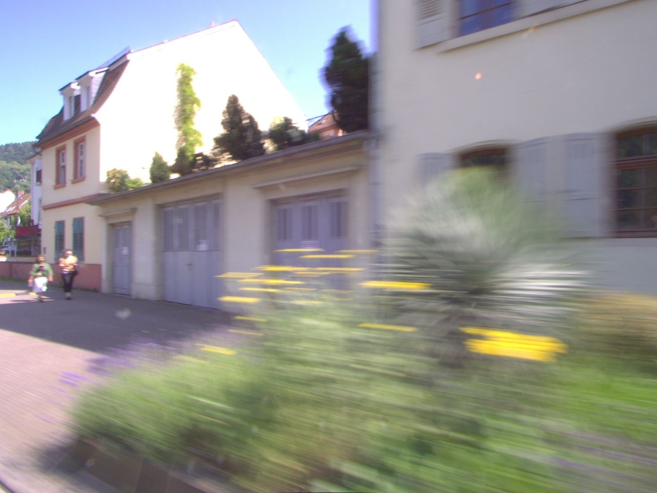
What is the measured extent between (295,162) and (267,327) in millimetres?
3537

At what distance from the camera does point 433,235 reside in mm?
2659

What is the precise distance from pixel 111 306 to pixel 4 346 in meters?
5.58

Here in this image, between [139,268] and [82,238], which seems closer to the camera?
[139,268]

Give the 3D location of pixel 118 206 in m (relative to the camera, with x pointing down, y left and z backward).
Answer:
(-1.52, 8.28, -15.88)

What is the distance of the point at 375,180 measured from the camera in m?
7.65

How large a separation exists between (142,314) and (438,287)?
376 inches

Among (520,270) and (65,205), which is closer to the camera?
(520,270)

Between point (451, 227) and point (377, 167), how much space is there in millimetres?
5052

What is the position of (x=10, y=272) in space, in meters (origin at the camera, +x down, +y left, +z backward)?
(1.65, 21.00, -26.42)

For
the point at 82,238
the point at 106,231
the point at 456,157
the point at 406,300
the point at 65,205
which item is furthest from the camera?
the point at 65,205

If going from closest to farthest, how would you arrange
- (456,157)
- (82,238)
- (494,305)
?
1. (494,305)
2. (456,157)
3. (82,238)

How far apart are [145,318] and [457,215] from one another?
353 inches

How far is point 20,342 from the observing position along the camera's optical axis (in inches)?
268

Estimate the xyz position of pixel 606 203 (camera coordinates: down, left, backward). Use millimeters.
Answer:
(-579, -3933, -5746)

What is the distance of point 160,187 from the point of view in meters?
12.7

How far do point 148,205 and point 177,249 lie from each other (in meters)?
2.26

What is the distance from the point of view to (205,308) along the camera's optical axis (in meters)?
11.4

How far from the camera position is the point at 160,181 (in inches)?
559

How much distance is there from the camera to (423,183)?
277 inches

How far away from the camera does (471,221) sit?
2634 mm

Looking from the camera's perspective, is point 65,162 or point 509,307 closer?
point 509,307

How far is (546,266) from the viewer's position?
8.17ft
